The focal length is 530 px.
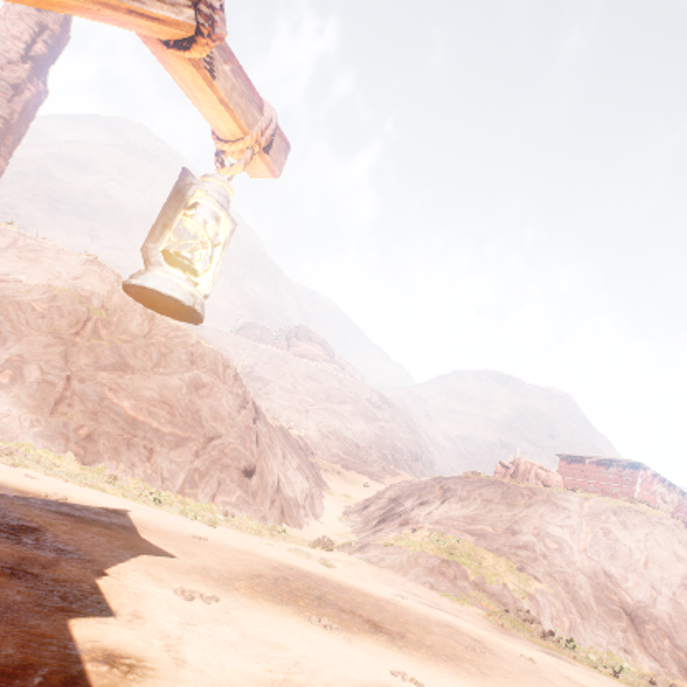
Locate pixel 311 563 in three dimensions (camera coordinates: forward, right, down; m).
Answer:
(19.04, -1.19, 8.27)

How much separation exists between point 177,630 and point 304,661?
1.68 meters

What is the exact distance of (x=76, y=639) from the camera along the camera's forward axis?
509 cm

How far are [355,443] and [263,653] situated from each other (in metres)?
56.3

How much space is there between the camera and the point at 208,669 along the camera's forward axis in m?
5.47

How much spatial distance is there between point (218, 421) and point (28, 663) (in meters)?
26.5

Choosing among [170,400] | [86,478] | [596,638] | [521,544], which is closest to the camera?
[86,478]

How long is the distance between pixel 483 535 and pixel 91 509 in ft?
69.1

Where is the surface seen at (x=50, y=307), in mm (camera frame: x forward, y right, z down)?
(30023, -16342, -1806)

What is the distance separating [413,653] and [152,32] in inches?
430

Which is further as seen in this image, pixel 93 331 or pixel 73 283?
pixel 73 283

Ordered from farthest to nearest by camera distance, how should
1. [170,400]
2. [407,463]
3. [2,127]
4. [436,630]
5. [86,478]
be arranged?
[407,463] → [2,127] → [170,400] → [86,478] → [436,630]

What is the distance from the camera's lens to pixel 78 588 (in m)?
6.79

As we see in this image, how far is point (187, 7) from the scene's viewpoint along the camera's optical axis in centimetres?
125

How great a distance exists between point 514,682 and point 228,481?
20.4m

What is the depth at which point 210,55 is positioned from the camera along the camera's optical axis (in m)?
1.49

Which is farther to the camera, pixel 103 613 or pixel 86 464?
pixel 86 464

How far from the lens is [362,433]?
64431mm

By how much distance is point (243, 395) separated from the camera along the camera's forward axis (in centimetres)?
3474

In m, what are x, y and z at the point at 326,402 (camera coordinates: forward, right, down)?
(65.76, -2.13, 7.67)

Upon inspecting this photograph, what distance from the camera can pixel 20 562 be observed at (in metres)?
7.13

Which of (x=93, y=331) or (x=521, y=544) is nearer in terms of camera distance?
(x=521, y=544)

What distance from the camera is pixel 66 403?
83.3 ft
